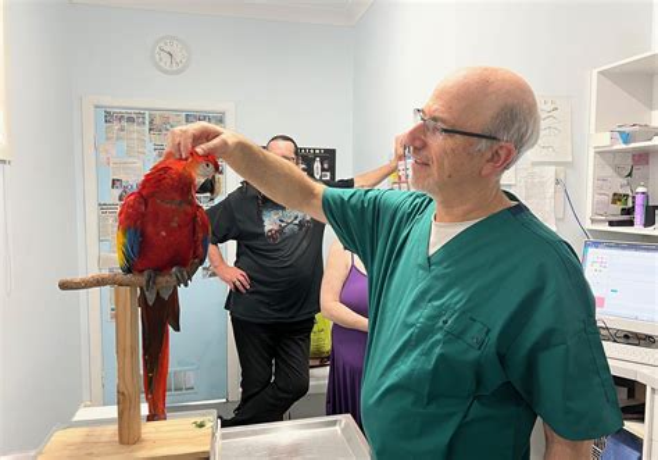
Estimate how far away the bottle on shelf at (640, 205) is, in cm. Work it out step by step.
Edge pixels: (641, 182), (640, 228)
Physical size ≈ 20.1 cm
Size in the image = sqrt((641 - 640)^2 + (228 - 182)^2) = 46 px
Focal length ≈ 500 px
Depth = focal length * physical size / size in the image = 500 * 20.1 / 46 = 218.5 cm
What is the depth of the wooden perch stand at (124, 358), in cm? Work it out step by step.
Edge pixels: (124, 273), (121, 444)
Physical size ≈ 35.1 cm
Size in the image = sqrt((124 - 121)^2 + (444 - 273)^2) = 171 px
Depth = focal length * physical size / size in the image = 500 * 35.1 / 171 = 102.6 cm
